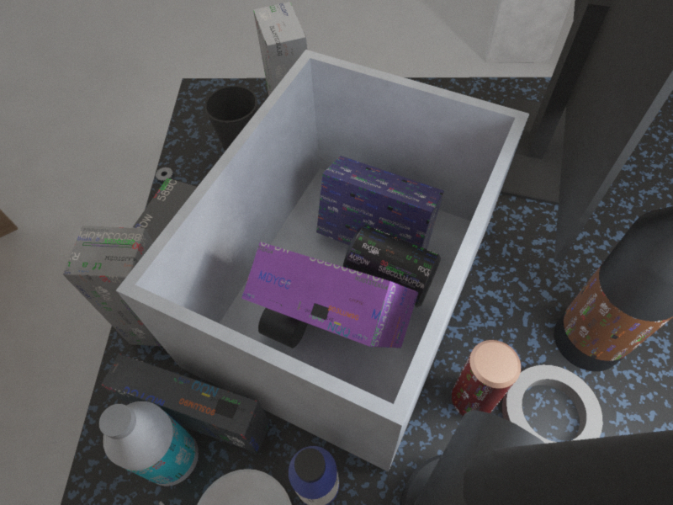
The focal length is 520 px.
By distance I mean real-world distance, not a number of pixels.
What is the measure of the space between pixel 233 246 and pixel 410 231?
23.6 cm

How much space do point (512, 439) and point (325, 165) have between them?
0.55 metres

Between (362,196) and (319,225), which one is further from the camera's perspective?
(319,225)

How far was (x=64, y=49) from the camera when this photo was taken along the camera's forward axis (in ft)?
7.39

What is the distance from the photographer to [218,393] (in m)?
0.58

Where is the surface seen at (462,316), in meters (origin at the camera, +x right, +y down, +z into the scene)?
(0.175, 0.089, 0.722)

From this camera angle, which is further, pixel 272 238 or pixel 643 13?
pixel 272 238

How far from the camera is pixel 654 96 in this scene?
0.41m

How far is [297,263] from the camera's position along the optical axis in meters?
0.56

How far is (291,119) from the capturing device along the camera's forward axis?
2.298ft

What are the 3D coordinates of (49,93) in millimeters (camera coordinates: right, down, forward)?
(-1162, -641, 2102)

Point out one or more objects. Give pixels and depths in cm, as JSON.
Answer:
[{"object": "bottle", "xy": [314, 475], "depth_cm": 49.9}, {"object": "box", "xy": [190, 402], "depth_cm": 57.6}, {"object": "gear", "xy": [162, 173], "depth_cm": 87.2}]

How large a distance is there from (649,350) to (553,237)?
20.1 cm

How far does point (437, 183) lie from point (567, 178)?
181 millimetres

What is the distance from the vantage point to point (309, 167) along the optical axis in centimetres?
82.3

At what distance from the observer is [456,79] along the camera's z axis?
3.216ft

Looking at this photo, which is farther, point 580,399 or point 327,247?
point 327,247

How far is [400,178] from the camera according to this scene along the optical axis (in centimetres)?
72.0
